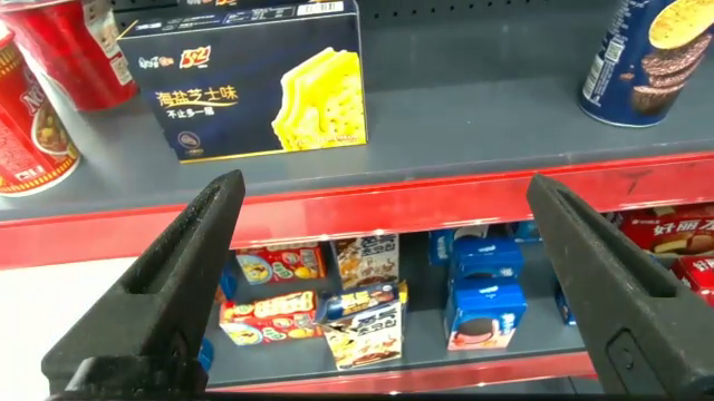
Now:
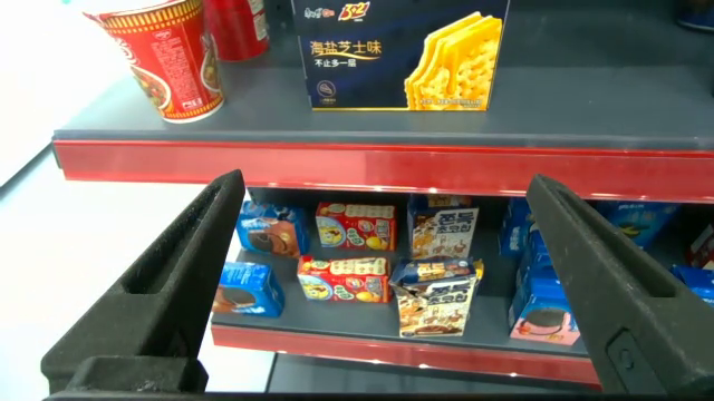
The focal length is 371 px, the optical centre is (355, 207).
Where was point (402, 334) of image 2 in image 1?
[339, 368]
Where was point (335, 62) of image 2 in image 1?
[190, 112]
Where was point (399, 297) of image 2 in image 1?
[327, 334]
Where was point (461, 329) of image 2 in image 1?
[398, 351]
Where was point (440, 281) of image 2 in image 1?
[364, 311]
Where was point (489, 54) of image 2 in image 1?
[353, 88]
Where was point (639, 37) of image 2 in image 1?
[514, 47]
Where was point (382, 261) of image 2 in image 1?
[308, 294]
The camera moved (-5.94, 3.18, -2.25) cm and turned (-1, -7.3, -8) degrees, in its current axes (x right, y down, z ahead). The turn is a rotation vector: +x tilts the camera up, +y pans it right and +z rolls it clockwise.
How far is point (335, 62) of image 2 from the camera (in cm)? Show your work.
In image 1: (190, 112)
Lens distortion: small
Without the rotation = (190, 112) rotated by (1, 7.3, 8) degrees = (257, 91)
Disparity in x = 257 − 335 = -78 px
Pixels from centre = 257 − 355 = -98 px
Depth = (focal length × move right − pixels from centre × move ahead) ÷ disparity = (371 × (-5.94) − (-98) × (-2.25)) ÷ (-78) = (-2203.74 − 220.5) ÷ (-78) = -2424.24 ÷ (-78) = 31.1 cm
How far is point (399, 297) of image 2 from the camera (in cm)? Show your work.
In image 1: (327, 334)
Lens distortion: small
Without the rotation = (327, 334) rotated by (1, 7.3, 8) degrees = (357, 324)
Disparity in x = 357 − 399 = -42 px
Pixels from centre = 357 − 355 = 2 px
Depth = (focal length × move right − pixels from centre × move ahead) ÷ disparity = (371 × (-5.94) − 2 × (-2.25)) ÷ (-42) = (-2203.74 − (-4.5)) ÷ (-42) = -2199.24 ÷ (-42) = 52.4 cm
